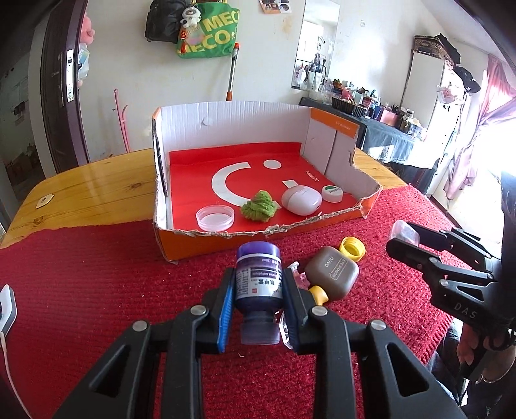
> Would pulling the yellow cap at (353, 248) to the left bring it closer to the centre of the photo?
yes
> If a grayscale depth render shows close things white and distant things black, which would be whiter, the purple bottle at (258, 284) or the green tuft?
the purple bottle
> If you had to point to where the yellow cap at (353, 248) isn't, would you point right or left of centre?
left
